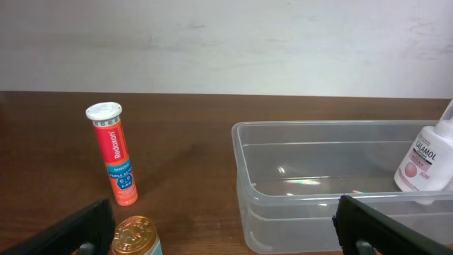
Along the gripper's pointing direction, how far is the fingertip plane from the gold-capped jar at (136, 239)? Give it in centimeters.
7.1 centimeters.
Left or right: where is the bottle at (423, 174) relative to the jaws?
Right.
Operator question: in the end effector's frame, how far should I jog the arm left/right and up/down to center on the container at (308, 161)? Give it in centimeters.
12.1 centimeters right and 12.2 centimeters down.
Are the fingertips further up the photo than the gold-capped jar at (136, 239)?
Yes.
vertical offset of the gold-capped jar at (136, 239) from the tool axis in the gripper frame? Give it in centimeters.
11.0 centimeters down.
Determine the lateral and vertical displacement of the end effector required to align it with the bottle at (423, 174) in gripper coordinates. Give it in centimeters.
25.4 centimeters right and 11.1 centimeters down.
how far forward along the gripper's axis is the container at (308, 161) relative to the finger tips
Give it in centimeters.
21.3 centimeters.
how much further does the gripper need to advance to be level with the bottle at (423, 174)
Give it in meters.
0.168 meters.
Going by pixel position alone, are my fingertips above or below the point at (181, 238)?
Above.
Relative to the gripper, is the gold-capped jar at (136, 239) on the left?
Yes.
